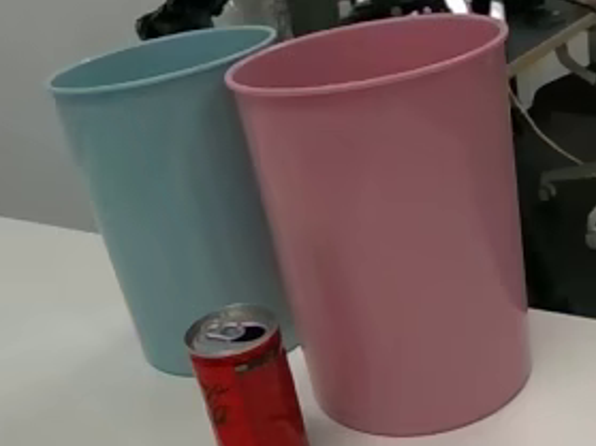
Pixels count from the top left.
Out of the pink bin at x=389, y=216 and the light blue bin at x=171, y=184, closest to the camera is the pink bin.
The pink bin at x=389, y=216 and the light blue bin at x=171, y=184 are 17.4 cm apart.
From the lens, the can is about 44.9 cm away.
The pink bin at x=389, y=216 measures 14.3 cm across.
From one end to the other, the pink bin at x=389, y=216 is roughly 26.8 cm.
